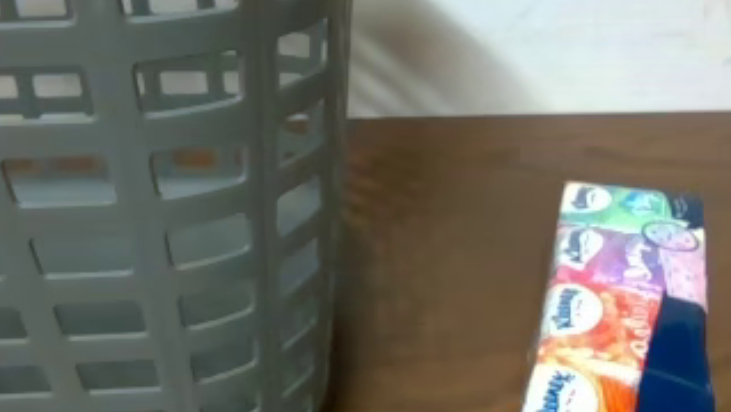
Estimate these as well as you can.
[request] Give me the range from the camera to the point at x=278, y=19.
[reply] 0.177 m
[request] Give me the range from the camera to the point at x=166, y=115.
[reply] 0.175 m
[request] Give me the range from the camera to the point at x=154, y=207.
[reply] 0.189 m
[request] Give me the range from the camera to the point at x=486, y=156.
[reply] 0.560 m
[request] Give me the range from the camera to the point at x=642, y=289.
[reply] 0.311 m
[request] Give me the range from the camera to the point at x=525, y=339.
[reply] 0.377 m
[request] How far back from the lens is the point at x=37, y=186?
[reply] 0.196 m
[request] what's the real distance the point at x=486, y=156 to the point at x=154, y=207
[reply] 0.400 m
